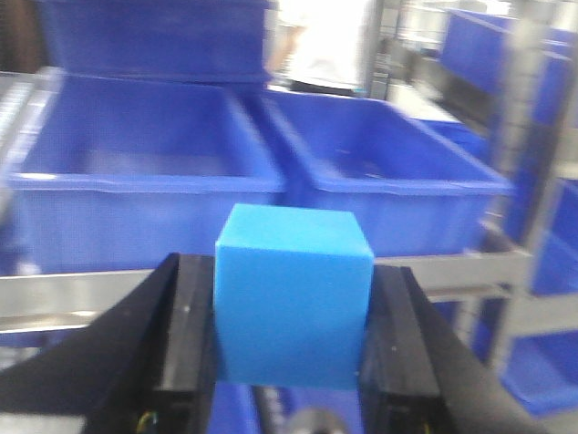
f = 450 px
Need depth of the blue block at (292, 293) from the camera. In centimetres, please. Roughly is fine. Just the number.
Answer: 10
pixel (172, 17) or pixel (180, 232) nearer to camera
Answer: pixel (180, 232)
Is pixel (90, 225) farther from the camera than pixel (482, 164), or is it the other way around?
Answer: pixel (482, 164)
